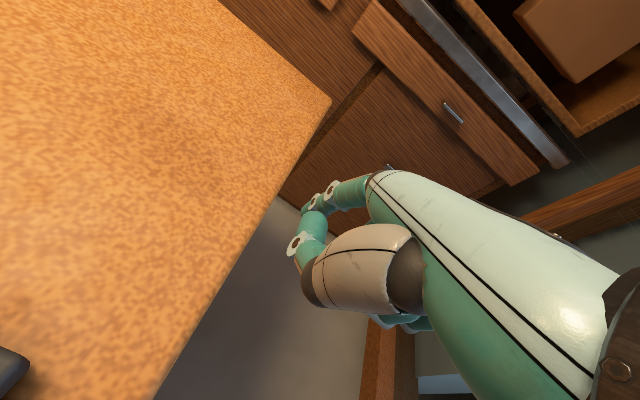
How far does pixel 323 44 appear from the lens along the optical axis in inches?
41.84

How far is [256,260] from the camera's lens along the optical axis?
1.425 metres

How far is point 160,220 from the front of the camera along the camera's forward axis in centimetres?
26.4

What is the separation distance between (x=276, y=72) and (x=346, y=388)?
151.0 cm

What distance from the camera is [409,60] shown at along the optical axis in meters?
0.993

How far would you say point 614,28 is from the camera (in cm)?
89.4

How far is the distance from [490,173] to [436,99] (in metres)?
0.480

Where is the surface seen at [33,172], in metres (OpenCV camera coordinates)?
(-0.251, -0.024, 0.224)

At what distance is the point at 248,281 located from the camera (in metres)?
1.337

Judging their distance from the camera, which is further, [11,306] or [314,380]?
[314,380]

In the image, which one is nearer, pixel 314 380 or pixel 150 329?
pixel 150 329

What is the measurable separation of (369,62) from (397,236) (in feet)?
3.769

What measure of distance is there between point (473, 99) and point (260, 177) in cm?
108.7

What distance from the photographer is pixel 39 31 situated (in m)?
0.295

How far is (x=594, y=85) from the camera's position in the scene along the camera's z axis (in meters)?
1.160

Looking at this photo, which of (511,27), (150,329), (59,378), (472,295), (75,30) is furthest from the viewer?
(511,27)

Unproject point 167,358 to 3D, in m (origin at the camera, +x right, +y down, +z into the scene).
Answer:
(-0.127, 0.132, 0.212)

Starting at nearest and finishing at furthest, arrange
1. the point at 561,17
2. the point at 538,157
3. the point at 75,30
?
the point at 75,30 → the point at 561,17 → the point at 538,157

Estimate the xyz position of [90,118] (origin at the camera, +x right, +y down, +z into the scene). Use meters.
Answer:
(-0.249, -0.088, 0.277)

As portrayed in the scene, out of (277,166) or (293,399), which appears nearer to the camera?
(277,166)

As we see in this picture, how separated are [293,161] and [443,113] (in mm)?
912

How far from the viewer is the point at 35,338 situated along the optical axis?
0.177 m

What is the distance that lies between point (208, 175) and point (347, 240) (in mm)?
275
